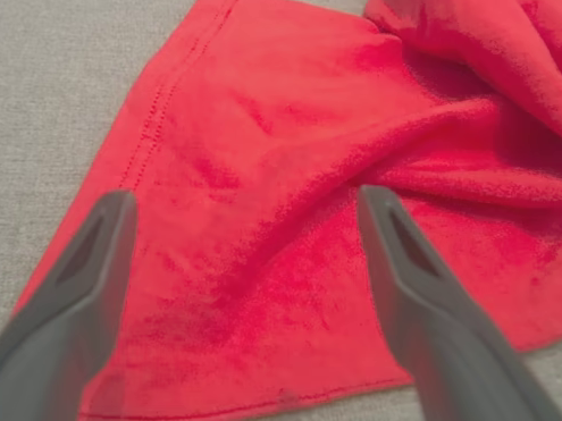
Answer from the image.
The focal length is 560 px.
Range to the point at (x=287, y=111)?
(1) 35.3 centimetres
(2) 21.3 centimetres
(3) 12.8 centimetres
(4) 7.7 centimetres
2
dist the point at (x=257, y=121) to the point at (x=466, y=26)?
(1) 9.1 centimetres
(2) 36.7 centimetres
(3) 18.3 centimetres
1
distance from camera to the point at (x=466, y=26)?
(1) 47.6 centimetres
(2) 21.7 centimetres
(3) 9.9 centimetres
2
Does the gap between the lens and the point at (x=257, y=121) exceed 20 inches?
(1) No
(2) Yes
1
